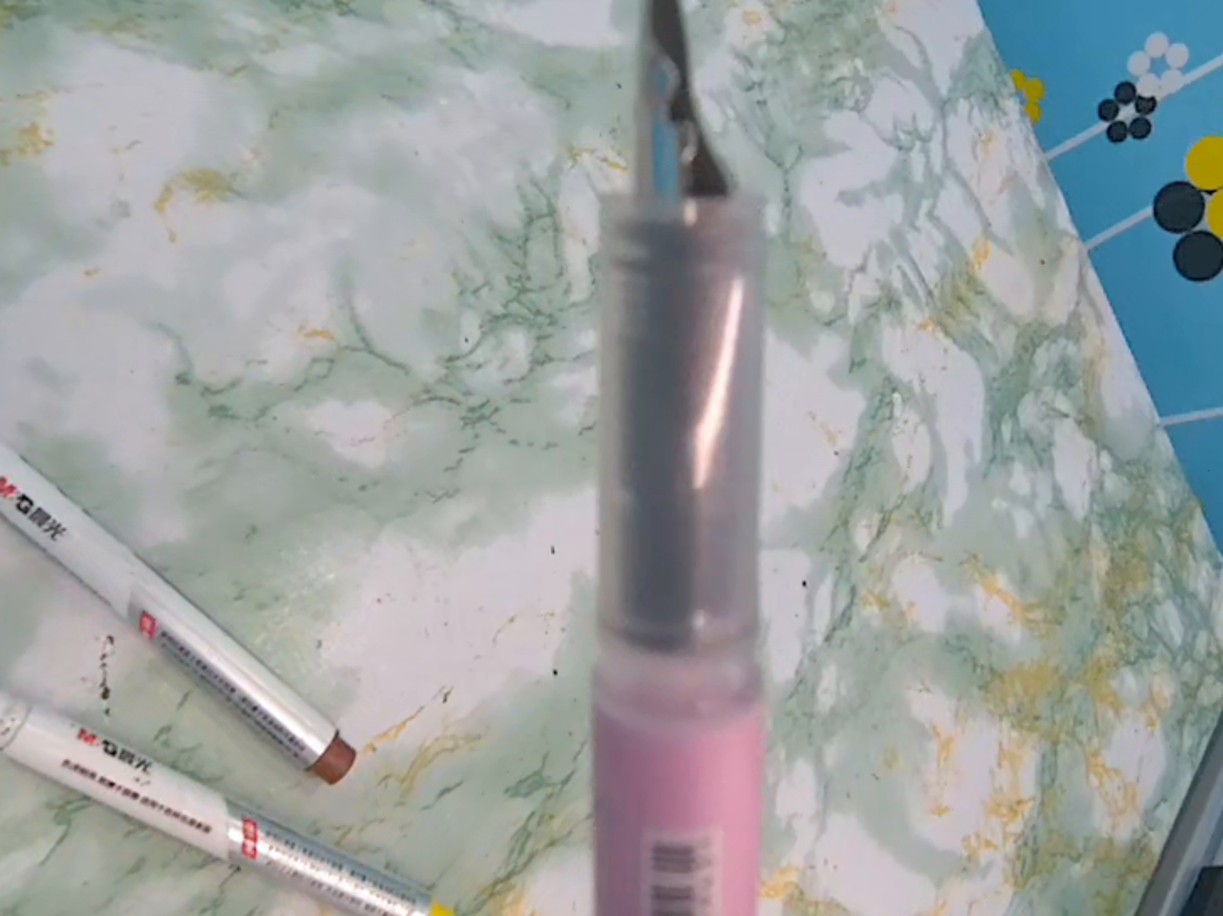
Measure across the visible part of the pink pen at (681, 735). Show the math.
Actual size ~ 1.1 cm
Opposite edges: (592, 735), (765, 735)
Apparent size = 765 - 592 = 173 px
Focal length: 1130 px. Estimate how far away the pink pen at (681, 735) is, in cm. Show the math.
Depth = focal length * actual size / apparent size = 1130 * 1.1 / 173 = 7.2 cm
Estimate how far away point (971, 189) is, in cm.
54.9
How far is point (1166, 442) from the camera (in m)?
0.63
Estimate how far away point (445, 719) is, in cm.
27.7
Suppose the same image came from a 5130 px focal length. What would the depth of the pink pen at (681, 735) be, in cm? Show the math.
Depth = focal length * actual size / apparent size = 5130 * 1.1 / 173 = 32.6 cm
